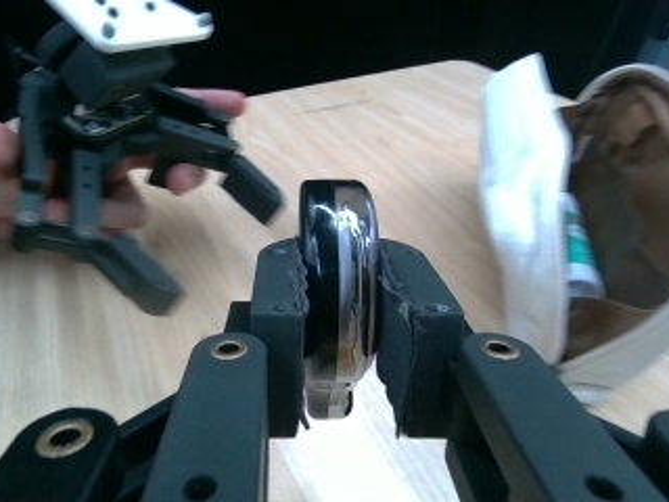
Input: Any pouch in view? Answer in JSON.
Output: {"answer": true}
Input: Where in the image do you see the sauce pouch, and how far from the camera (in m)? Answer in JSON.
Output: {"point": null, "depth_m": null}
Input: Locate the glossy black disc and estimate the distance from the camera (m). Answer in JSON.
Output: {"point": [337, 252], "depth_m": 0.09}
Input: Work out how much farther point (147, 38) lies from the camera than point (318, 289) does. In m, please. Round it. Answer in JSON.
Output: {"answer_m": 0.09}
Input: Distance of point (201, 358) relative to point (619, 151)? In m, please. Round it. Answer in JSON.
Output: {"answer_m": 0.29}
